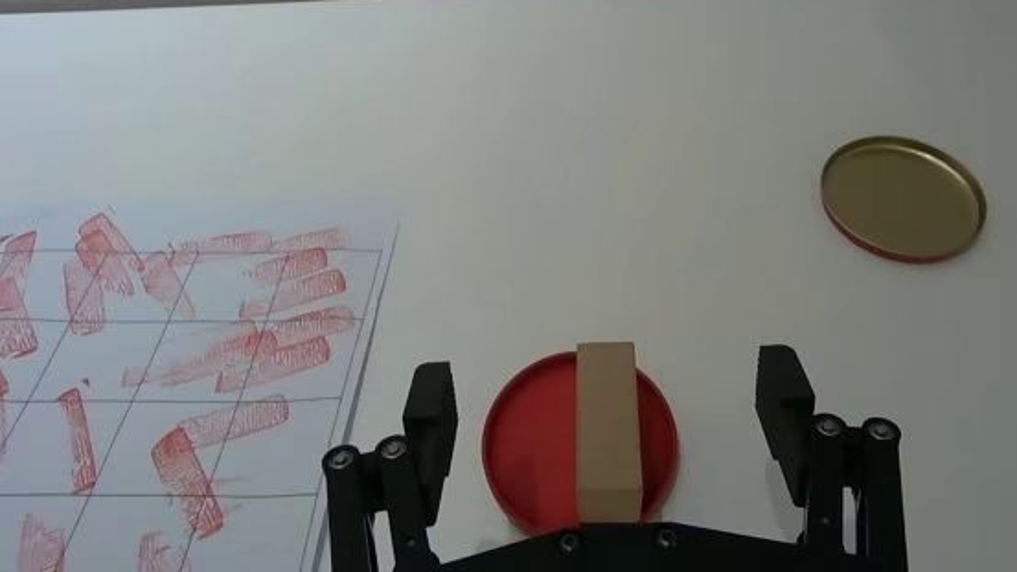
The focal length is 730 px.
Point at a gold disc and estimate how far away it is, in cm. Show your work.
Pixel: (902, 199)
Opposite edges: (822, 199), (984, 199)
Size in the image = 984 - 822 = 162 px
Real size ≈ 8.4 cm
Distance from the camera = focal length × real size / size in the image = 730 × 8.4 / 162 = 37.9 cm
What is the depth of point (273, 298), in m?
0.334
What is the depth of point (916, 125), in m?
0.419
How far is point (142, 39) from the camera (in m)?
0.465
